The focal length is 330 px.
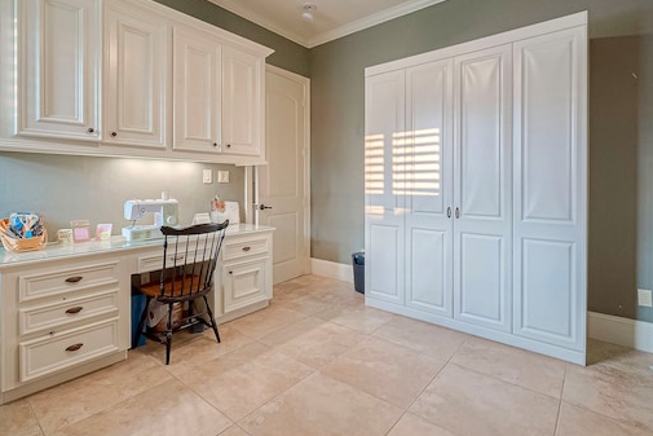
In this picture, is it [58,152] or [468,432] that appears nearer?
[468,432]

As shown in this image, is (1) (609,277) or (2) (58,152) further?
(1) (609,277)

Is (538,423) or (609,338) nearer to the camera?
(538,423)

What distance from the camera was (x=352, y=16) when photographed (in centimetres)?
355

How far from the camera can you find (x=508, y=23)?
2.77 meters

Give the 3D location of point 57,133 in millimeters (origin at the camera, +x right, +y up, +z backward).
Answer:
(-1675, 530, -2027)

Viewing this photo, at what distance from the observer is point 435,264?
2.85 m

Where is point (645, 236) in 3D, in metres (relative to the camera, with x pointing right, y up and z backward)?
(2.29, -0.12, -2.37)

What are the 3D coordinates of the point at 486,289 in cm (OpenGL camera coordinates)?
(125, -54, -260)

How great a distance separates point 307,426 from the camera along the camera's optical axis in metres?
1.71

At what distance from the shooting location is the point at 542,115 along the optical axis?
7.38 feet

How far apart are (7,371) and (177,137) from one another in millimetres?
1730

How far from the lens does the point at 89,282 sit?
2075mm

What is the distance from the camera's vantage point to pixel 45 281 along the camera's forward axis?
1.91 m

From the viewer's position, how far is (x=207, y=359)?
7.69ft

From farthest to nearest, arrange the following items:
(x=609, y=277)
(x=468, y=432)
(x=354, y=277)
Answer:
(x=354, y=277)
(x=609, y=277)
(x=468, y=432)

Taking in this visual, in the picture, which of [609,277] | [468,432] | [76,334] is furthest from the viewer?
[609,277]

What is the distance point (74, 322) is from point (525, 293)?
9.79ft

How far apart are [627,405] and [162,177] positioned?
3.50 meters

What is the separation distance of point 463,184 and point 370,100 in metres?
1.20

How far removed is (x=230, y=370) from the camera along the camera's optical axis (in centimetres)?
220

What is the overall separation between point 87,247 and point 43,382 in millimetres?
781

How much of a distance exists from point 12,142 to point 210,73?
144 centimetres
